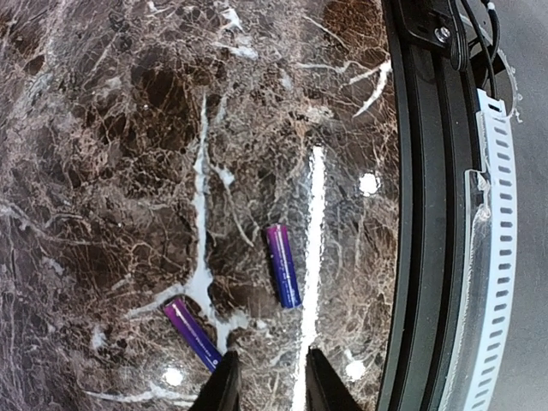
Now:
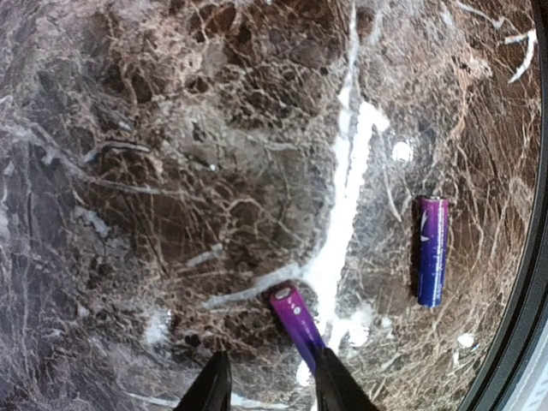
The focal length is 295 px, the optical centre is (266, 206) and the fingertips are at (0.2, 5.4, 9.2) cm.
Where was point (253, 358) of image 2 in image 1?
[165, 355]
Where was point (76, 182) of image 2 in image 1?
[41, 241]
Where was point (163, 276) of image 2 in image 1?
[98, 298]
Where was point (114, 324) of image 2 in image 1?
[71, 335]
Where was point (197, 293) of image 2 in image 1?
[120, 308]
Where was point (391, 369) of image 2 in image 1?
[281, 364]
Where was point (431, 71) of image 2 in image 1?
[269, 130]
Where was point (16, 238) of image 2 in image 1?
[5, 281]
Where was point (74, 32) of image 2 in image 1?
[31, 140]
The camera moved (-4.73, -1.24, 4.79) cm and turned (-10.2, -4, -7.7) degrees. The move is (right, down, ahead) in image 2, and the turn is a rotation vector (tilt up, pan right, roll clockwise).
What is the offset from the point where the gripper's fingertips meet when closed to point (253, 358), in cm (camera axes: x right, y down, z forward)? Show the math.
Same point in image 1: (165, 355)
Lens distortion: too large to triangulate
Depth by eye ≈ 10.3 cm
Right of the camera ≈ -0.5 cm
Down from the camera ≈ 5.8 cm
From the fingertips = (right, down, depth) - fingertips = (-0.5, 5.8, 10.3) - (0.2, 5.4, 9.2) = (-0.7, 0.4, 1.1) cm
Between the fingers? maybe
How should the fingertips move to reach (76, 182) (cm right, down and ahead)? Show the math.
Same point in image 1: (41, 241)
Lens distortion: too large to triangulate
Depth by eye ≈ 9.0 cm
Right of the camera ≈ -6.8 cm
Down from the camera ≈ -0.9 cm
From the fingertips = (right, down, depth) - fingertips = (-6.8, -0.9, 9.0) - (0.2, 5.4, 9.2) = (-7.0, -6.3, -0.2) cm
Between the fingers? no
